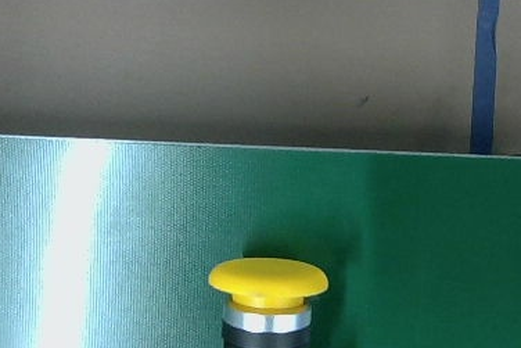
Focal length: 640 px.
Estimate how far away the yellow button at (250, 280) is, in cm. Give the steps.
Physical span ≈ 3.8 cm
Endpoints: (209, 275), (322, 291)
Span in pixels = √((322 − 209)² + (291 − 275)²) = 114 px
Distance from the camera = focal length × physical span / span in pixels = 640 × 3.8 / 114 = 21.3 cm
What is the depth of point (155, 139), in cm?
30.1
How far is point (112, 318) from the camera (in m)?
0.231
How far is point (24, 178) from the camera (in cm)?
23.2
